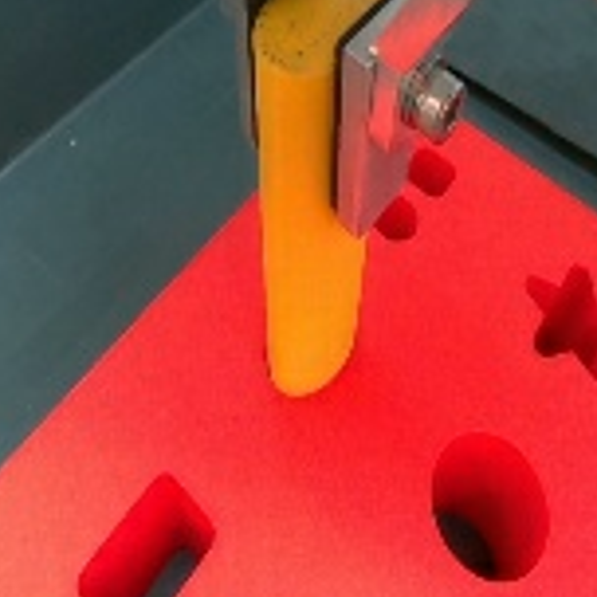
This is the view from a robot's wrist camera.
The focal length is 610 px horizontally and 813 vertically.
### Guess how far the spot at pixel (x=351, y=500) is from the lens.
18.4 cm

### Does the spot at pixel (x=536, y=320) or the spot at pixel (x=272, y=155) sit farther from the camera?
the spot at pixel (x=536, y=320)

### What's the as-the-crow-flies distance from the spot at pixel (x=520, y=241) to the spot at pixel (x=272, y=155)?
13.2 cm

